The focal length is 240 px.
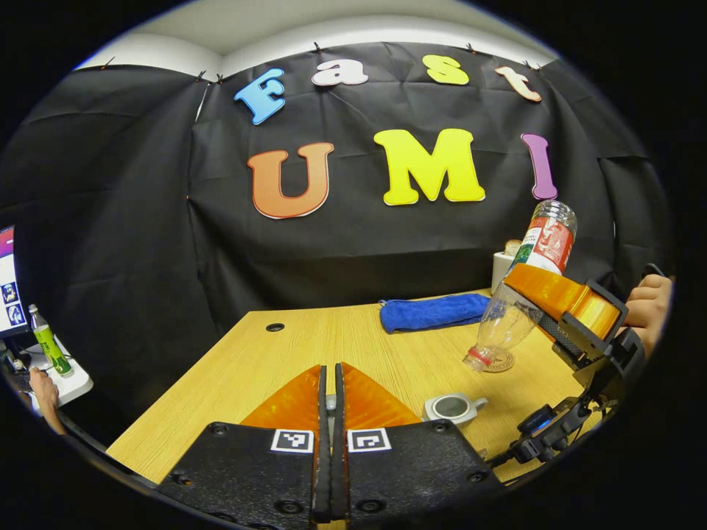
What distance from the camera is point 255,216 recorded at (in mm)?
733

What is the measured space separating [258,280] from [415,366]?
0.602 m

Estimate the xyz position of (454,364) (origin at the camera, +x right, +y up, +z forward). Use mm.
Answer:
(198, -211, 384)

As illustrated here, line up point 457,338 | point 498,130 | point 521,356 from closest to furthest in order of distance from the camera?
point 521,356
point 457,338
point 498,130

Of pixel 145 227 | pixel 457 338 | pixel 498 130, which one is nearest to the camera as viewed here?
pixel 457 338

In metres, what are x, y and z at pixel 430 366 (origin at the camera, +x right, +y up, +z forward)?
(0.149, -0.214, 0.391)

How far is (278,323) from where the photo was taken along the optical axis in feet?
2.079

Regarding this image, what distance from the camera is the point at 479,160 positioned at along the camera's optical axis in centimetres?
65.1

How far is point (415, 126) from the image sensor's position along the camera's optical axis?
66.0cm

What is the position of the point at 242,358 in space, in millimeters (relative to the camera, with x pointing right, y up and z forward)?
(-237, -233, 432)

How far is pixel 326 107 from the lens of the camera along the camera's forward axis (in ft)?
2.282

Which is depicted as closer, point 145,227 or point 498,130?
point 145,227

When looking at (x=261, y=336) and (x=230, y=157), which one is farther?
(x=230, y=157)

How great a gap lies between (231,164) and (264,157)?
0.138m

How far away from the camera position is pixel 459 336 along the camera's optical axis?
485mm

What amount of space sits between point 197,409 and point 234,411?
0.217 feet

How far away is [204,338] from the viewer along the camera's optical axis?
720 mm

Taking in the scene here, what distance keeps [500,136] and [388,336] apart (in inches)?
34.59

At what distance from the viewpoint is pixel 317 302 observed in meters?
0.765

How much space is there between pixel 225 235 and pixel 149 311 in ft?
1.344

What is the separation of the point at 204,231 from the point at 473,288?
100.0 centimetres

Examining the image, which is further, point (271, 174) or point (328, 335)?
point (271, 174)

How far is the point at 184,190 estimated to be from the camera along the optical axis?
0.686 m
